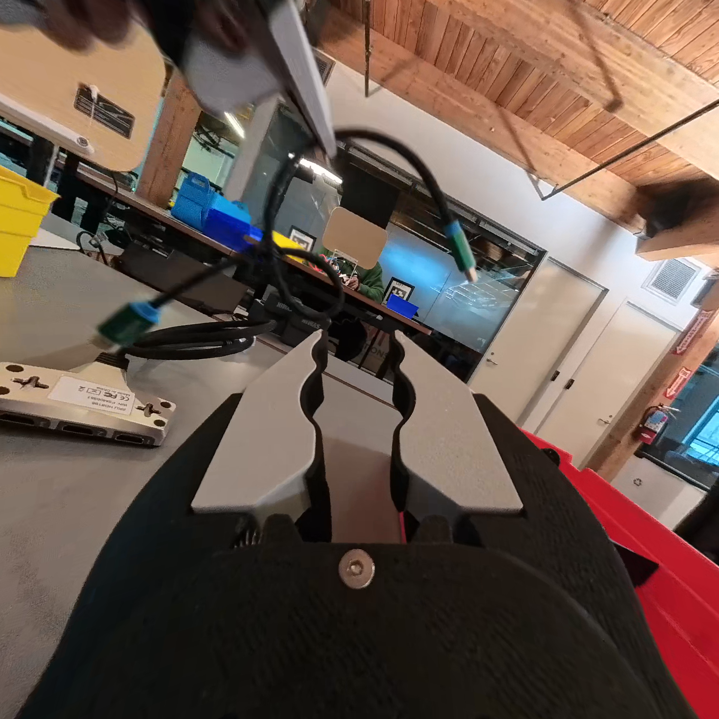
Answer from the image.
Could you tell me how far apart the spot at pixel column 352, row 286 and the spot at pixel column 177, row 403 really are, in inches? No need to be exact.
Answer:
That's roughly 78 inches.
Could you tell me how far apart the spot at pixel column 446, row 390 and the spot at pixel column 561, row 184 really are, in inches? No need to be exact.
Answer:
That's roughly 183 inches.
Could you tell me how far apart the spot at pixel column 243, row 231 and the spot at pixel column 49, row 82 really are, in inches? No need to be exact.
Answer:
That's roughly 56 inches.
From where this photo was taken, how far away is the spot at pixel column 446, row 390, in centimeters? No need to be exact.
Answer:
About 10 centimeters.
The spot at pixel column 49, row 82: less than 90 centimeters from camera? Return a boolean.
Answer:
true
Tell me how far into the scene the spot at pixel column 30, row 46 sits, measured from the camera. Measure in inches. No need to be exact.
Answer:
Depth: 16 inches.
